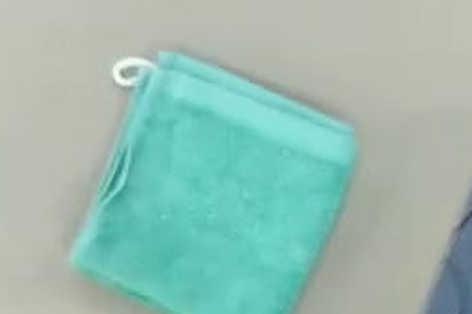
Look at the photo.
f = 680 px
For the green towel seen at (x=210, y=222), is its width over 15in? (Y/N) N.
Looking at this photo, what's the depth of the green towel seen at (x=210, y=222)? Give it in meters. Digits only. 0.493
